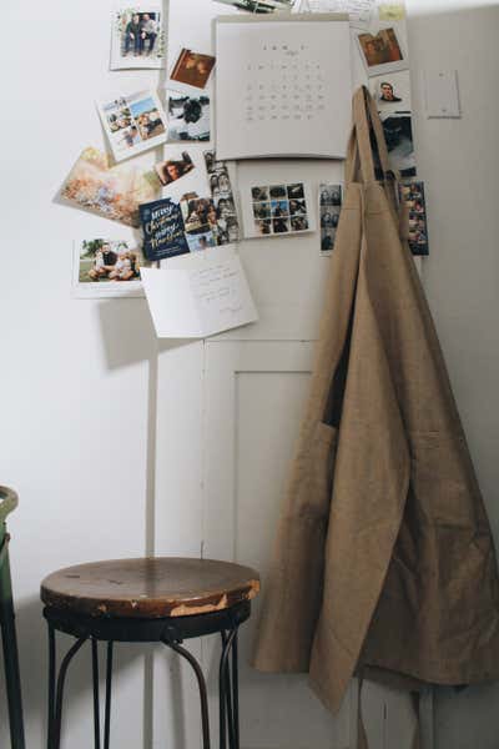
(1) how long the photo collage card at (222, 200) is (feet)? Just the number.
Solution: 0.5
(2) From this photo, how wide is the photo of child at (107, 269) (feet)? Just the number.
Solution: 0.4
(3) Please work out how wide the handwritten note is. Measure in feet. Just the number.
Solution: 0.5
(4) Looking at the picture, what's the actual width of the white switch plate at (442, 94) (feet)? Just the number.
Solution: 0.2
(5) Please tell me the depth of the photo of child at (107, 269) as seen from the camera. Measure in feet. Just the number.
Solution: 5.0
